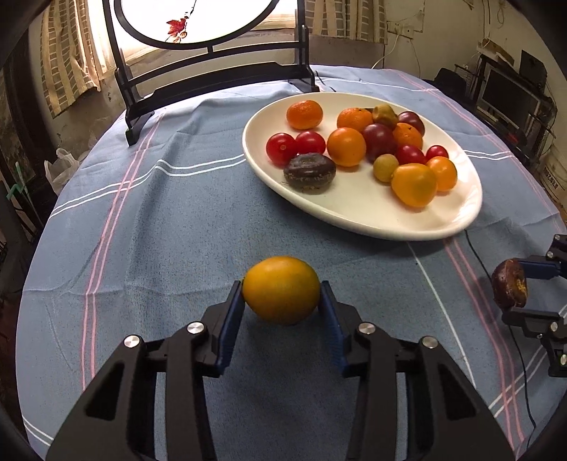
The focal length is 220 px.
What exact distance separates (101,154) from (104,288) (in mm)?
287

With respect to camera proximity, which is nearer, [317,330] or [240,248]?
[317,330]

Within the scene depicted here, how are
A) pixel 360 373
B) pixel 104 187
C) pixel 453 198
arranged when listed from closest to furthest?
1. pixel 360 373
2. pixel 453 198
3. pixel 104 187

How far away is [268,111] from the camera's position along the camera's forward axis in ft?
0.743

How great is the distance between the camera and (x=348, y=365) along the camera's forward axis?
6.3 cm

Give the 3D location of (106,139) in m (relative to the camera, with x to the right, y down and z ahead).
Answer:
(-0.356, -0.193, 0.308)

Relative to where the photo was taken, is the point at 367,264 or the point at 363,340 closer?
the point at 363,340

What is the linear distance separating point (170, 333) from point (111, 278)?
7.7cm

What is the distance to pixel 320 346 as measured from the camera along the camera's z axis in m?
0.113

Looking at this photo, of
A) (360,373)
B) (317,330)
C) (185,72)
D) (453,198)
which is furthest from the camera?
(185,72)

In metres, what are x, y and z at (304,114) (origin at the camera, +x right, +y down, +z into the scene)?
(0.028, -0.134, 0.219)

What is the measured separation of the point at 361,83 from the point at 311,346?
1.774ft

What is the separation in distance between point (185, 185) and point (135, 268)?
0.329ft

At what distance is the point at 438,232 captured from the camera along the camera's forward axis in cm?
11.5

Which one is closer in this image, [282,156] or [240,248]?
[240,248]

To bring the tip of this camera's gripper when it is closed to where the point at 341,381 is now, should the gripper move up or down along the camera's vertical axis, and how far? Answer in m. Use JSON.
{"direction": "down", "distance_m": 0.048}

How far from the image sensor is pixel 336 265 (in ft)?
0.472

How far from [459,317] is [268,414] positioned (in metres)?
0.144

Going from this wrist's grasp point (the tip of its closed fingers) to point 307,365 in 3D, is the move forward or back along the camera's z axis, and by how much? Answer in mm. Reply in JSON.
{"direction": "back", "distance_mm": 24}

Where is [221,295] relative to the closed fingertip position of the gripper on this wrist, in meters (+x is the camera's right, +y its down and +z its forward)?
(-0.038, 0.005, 0.004)

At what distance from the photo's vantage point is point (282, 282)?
101 mm

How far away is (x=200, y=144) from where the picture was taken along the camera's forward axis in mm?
251

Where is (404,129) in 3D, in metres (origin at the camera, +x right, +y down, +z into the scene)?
(0.133, -0.110, 0.186)

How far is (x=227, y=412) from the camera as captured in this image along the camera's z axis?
0.293 ft

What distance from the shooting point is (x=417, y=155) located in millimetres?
170

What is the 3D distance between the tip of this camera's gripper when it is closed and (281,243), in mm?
39

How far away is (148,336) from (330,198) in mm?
171
